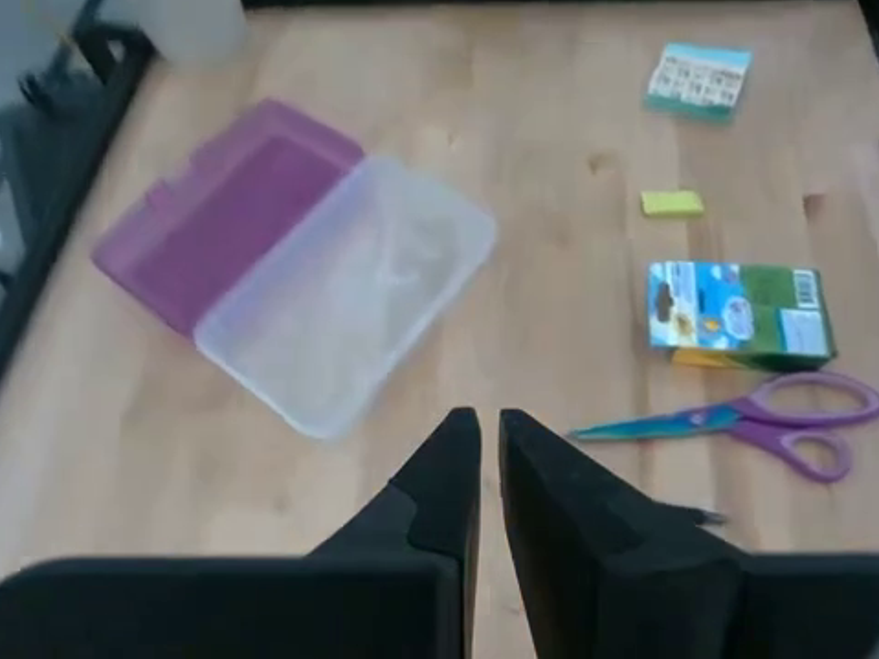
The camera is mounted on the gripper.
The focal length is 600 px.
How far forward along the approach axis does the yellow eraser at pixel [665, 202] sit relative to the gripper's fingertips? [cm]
39.7

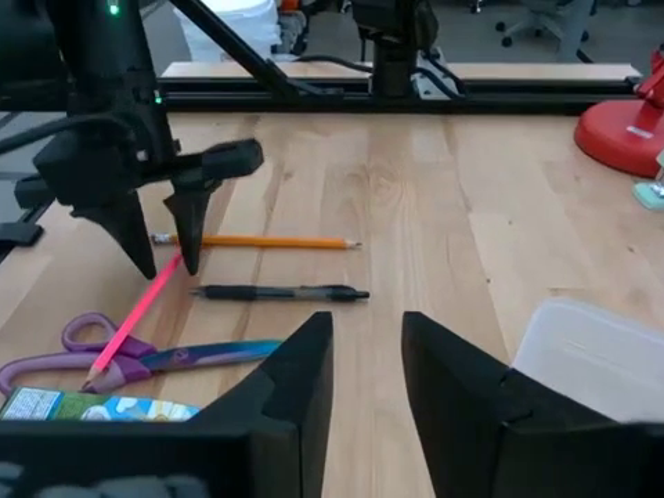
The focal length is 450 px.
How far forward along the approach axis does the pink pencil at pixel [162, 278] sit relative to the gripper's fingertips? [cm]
24.0

